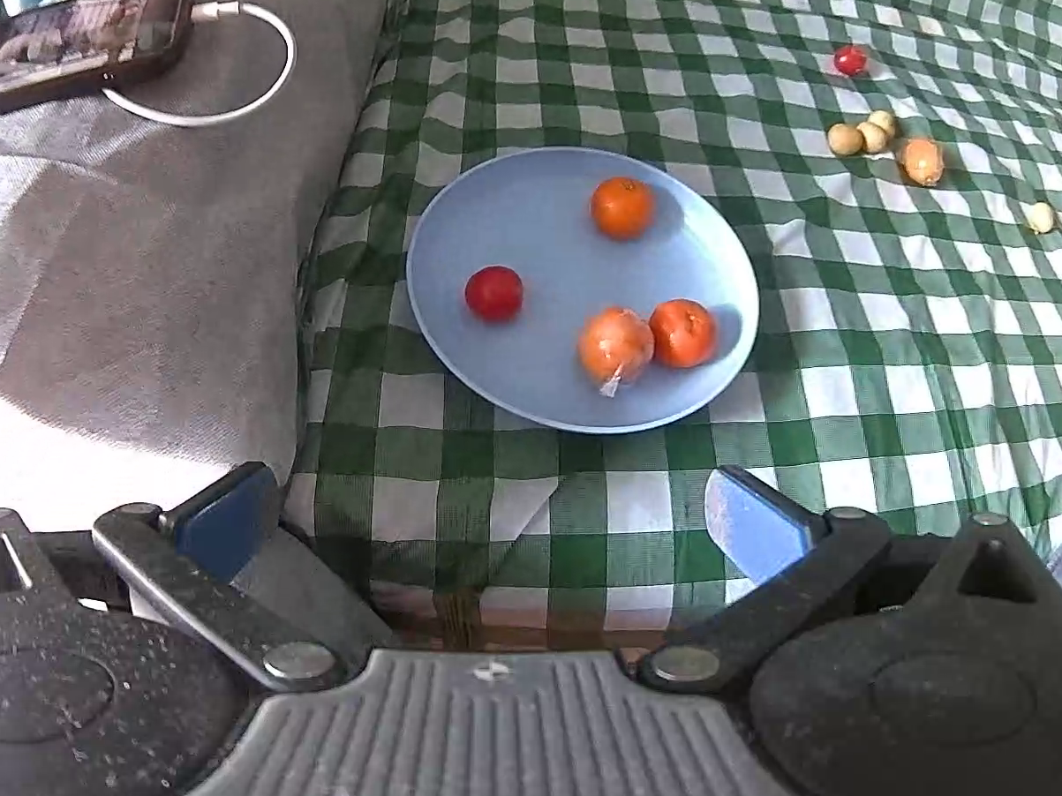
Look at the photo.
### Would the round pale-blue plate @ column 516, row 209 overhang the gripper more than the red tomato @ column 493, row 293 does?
yes

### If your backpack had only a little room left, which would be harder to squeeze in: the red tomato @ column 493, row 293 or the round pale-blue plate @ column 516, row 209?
the round pale-blue plate

